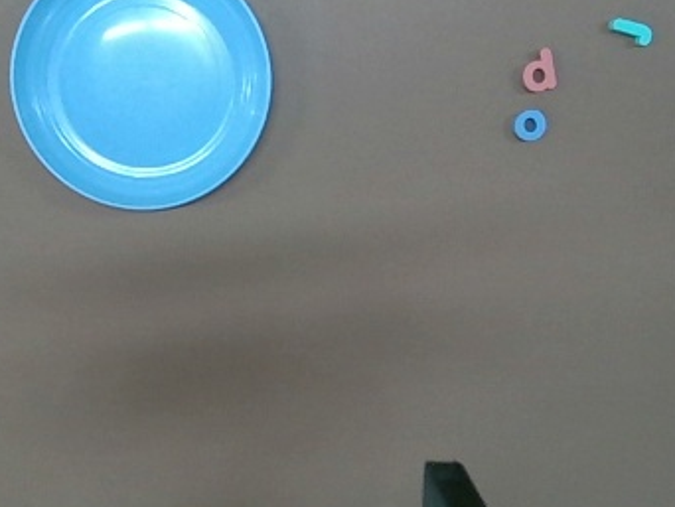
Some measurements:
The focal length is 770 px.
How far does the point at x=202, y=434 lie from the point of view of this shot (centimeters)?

65.7cm

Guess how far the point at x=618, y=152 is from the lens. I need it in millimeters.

640mm

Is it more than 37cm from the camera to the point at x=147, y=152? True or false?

true

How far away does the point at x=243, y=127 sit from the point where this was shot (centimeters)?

58.4cm

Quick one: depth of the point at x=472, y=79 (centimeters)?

61.2cm

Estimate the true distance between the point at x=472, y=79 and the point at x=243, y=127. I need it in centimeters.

18.6cm

